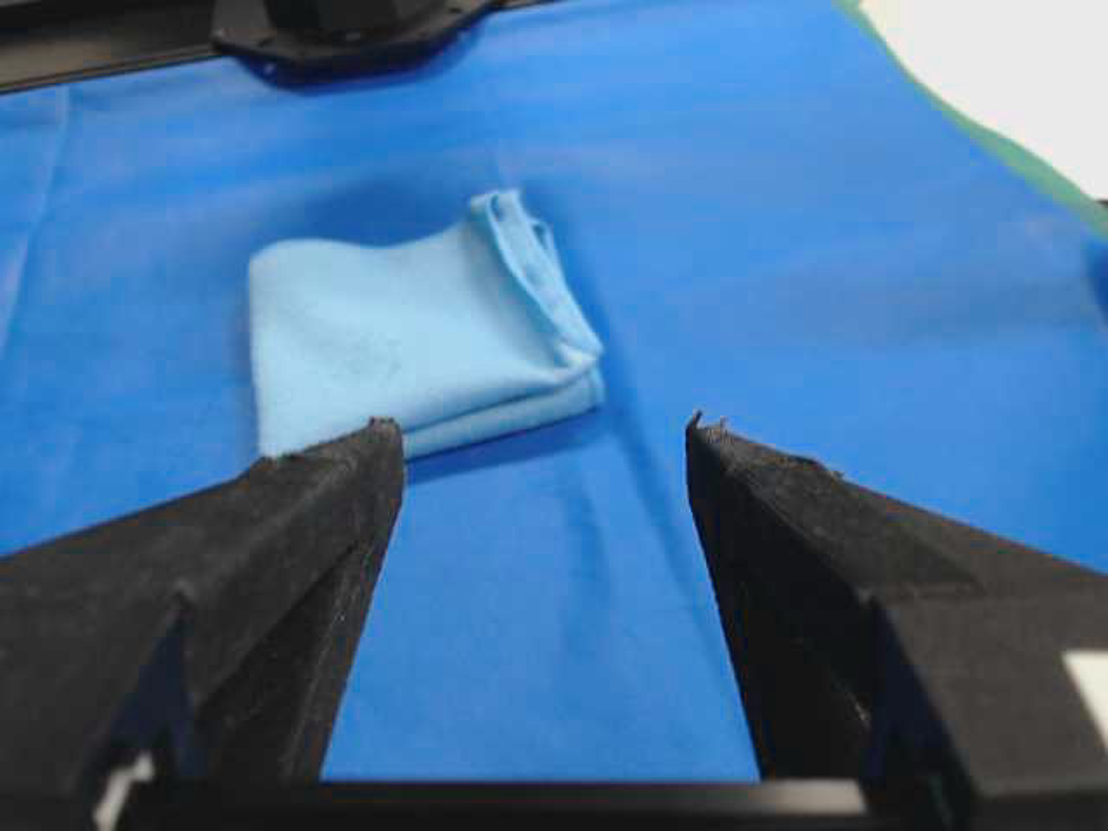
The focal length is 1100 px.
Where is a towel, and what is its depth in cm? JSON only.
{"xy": [452, 333], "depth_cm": 48.7}
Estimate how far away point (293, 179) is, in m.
0.646
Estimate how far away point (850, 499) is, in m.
0.122
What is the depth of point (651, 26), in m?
0.747
